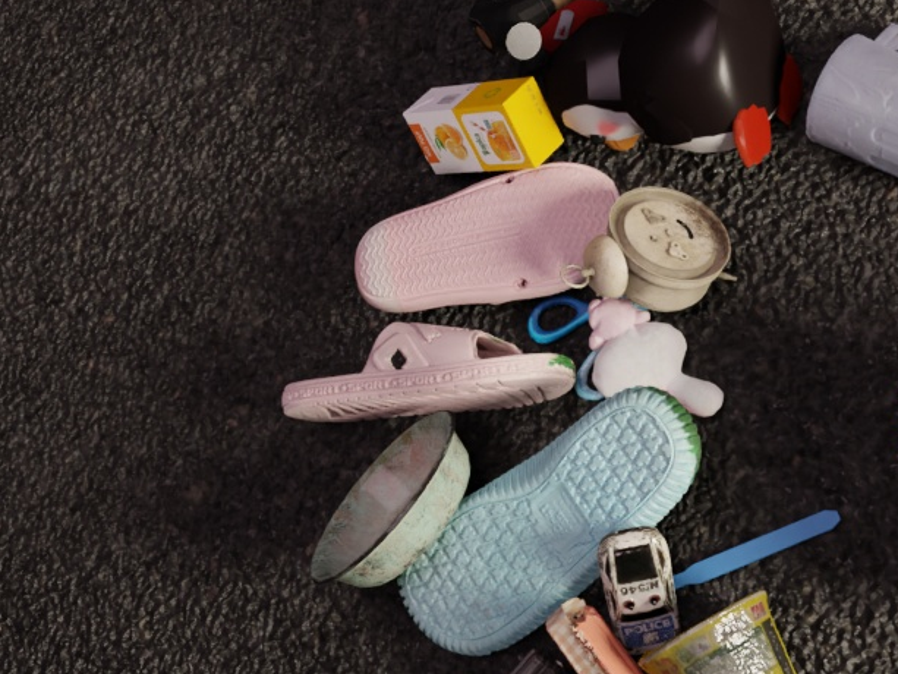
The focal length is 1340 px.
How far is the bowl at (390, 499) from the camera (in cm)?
99.5
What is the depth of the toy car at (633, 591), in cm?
92.1
